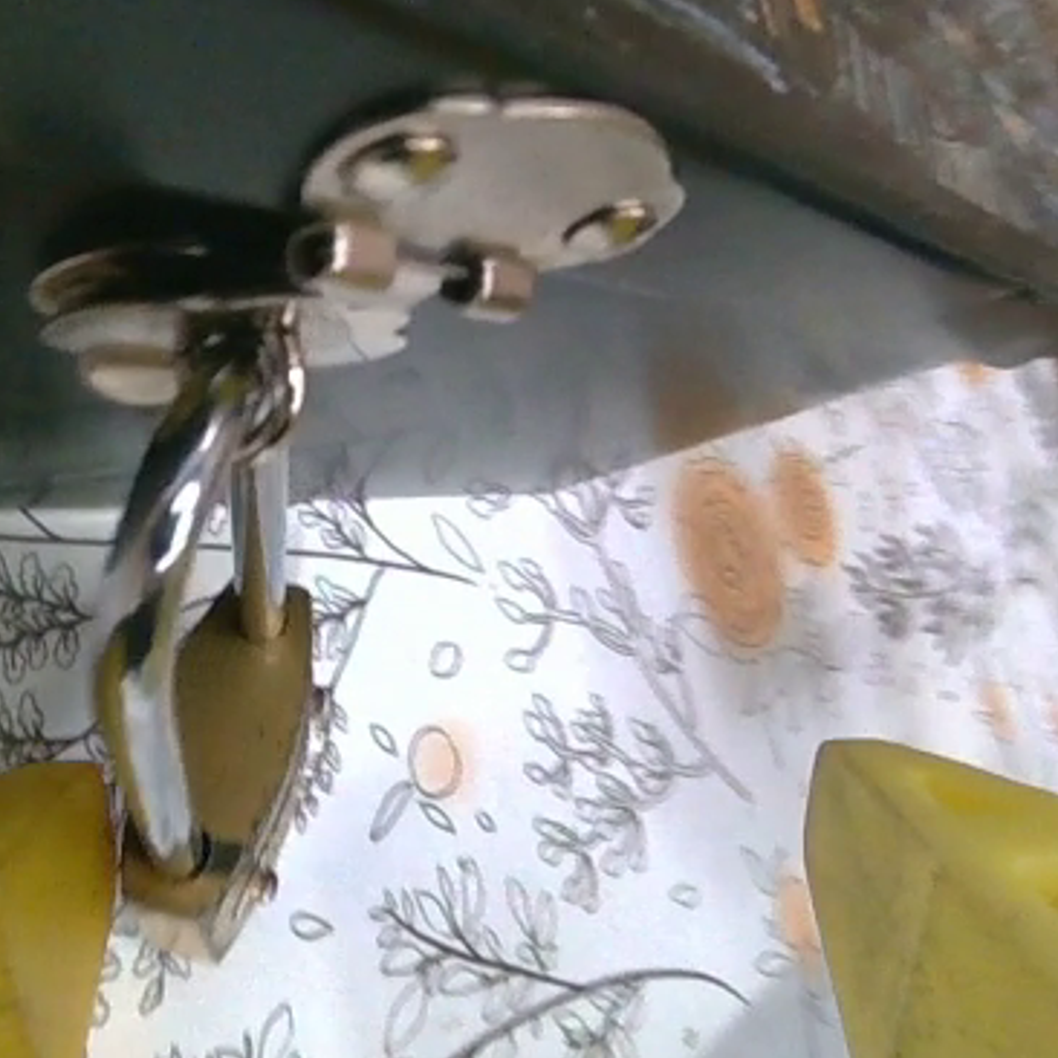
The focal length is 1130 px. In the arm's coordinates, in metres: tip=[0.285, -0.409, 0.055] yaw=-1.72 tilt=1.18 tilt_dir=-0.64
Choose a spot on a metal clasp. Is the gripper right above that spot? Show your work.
Metal clasp: at (487, 192)
Where the gripper would land: (314, 829)
Error right in the image ≈ -0.041 m (as if seen from straight overhead; perspective puts the point's pixel right of the landing spot)
Error up in the image ≈ 0.019 m
Image right, in the arm's axes = (cos(yaw), sin(yaw)) = (cos(-1.72), sin(-1.72)) = (-0.149, -0.989)
Image up, in the arm's axes = (-sin(yaw), cos(yaw)) = (0.989, -0.149)
Move = error right × image right + error up × image up = -0.041 × (-0.149, -0.989) + 0.019 × (0.989, -0.149) = (0.025, 0.038) m
New position = tip + move = (0.285, -0.409) + (0.025, 0.038) = (0.310, -0.371) m
Length of the move = √(0.025² + 0.038²) = 0.045 m
Lined up (within 0.02 m)? 0.045 ≥ 0.02, so no
